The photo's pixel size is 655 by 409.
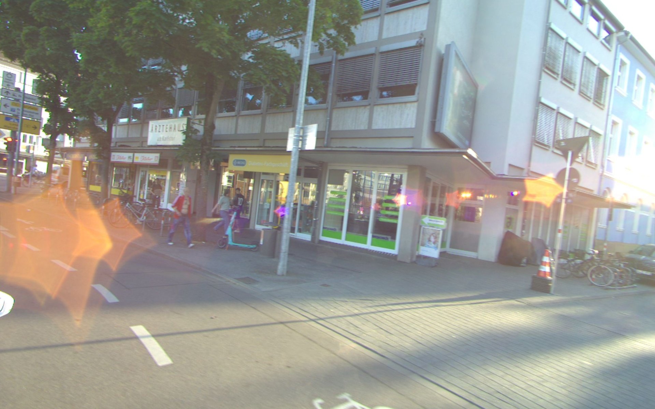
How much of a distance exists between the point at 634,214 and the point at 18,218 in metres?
31.8

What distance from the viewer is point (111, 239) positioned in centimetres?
954

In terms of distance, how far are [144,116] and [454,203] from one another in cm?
1890

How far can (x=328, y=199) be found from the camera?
1311 centimetres

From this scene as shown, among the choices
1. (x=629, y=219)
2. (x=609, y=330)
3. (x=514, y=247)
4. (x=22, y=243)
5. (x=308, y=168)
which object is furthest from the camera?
(x=629, y=219)

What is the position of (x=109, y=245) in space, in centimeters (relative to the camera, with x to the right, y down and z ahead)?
(-565, 79, 866)

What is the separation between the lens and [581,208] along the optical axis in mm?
17501

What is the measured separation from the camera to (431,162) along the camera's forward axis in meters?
9.84

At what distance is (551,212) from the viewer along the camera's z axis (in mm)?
15824

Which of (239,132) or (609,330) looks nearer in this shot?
(609,330)

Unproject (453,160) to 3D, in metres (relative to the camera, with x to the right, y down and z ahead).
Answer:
(3.32, -1.37, 8.95)

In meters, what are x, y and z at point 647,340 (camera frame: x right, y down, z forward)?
(5.60, 2.15, 5.92)

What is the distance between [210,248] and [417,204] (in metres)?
6.40

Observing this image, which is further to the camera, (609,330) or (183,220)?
(183,220)

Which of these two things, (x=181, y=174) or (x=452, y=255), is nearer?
(x=452, y=255)

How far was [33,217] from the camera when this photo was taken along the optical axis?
1210 cm

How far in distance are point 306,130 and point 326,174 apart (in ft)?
18.5

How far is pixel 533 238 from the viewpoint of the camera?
1474 cm

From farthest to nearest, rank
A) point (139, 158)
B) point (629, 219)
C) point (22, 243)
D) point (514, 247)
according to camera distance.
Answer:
point (629, 219) > point (139, 158) > point (514, 247) > point (22, 243)

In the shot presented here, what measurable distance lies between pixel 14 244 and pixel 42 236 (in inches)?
52.8

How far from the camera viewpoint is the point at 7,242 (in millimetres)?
7411

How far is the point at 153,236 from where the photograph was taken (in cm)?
1052

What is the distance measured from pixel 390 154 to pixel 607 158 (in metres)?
16.8
